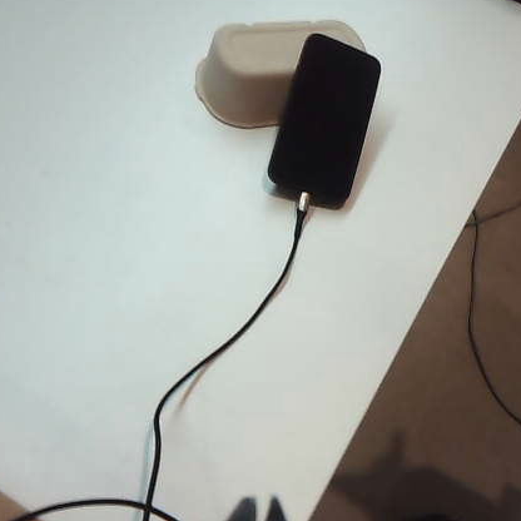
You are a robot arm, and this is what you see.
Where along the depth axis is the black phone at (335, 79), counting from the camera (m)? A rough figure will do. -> It's about 0.55 metres away.
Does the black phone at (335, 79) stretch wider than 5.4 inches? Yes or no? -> no
